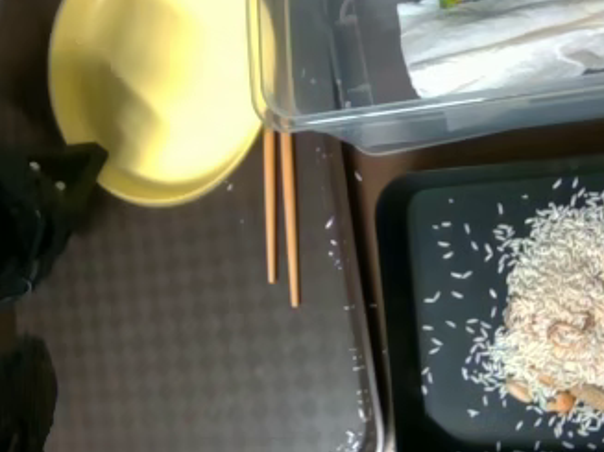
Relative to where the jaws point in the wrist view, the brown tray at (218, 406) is 9.5 inches down.
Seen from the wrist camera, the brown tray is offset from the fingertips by 3.3 inches to the left.
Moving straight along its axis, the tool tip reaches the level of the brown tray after 9.0 inches.
